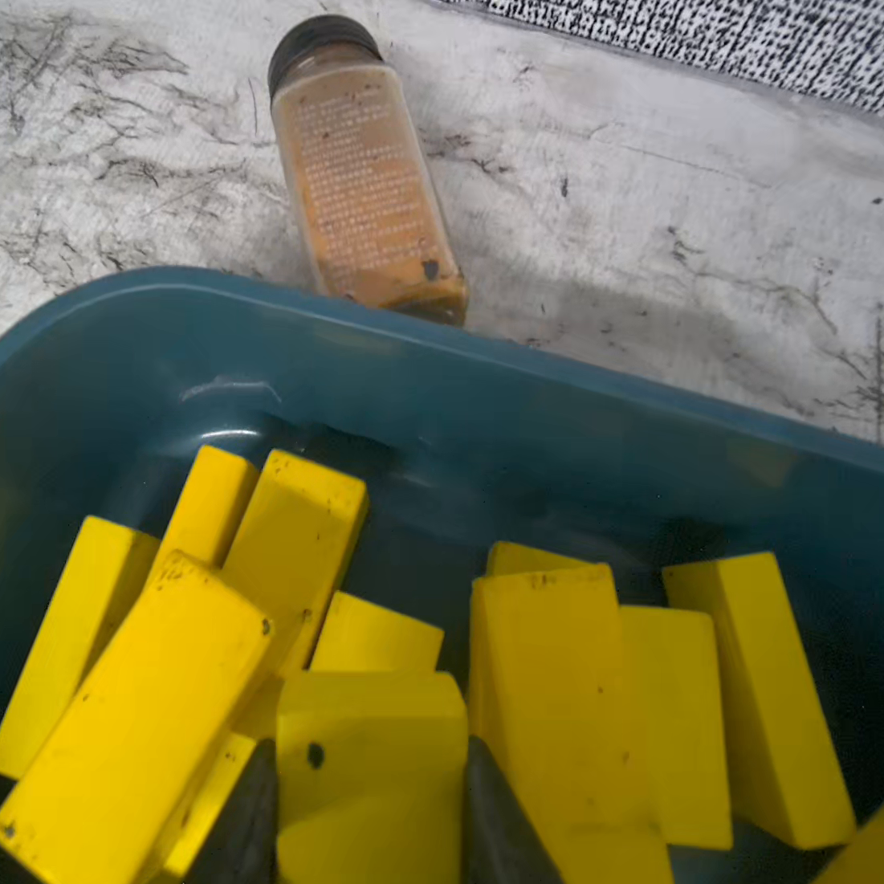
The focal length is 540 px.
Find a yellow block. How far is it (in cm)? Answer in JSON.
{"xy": [789, 797], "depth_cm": 12.4}
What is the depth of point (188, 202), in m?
0.21
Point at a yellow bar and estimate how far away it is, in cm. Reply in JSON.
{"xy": [88, 820], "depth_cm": 10.4}
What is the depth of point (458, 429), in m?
0.15
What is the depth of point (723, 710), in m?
0.14
